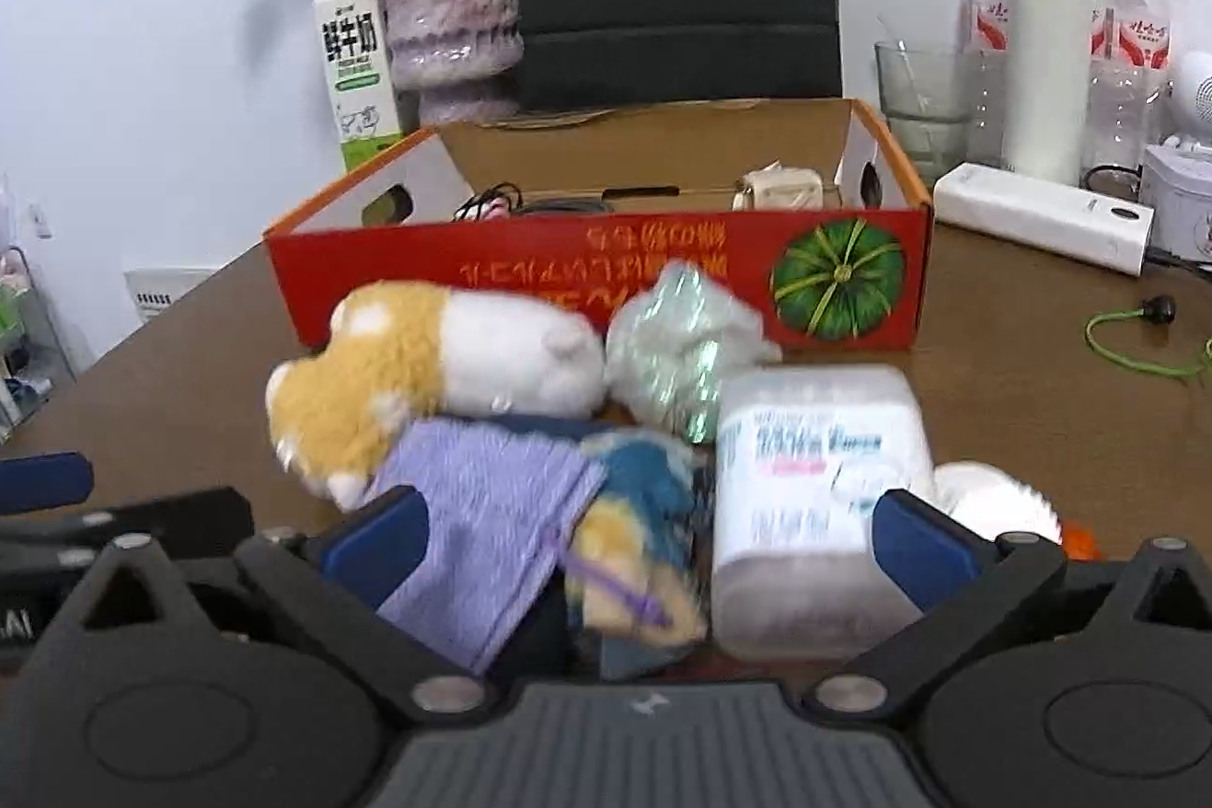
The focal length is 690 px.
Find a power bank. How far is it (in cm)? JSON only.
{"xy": [1048, 215], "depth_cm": 36.7}
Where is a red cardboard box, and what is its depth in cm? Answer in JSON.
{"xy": [560, 284], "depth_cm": 30.6}
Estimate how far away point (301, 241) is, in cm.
31.1
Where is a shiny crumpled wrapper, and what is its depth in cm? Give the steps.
Pixel: (680, 349)
Endpoints: (630, 415), (732, 294)
Apparent size = √((732 − 630)² + (415 − 294)²) = 158 px
Physical size ≈ 5.8 cm
Distance from the camera = focal length × physical size / apparent size = 690 × 5.8 / 158 = 25.3 cm
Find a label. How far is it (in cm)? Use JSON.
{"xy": [800, 496], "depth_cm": 17.1}
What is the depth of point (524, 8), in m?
0.50
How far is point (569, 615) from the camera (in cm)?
16.5
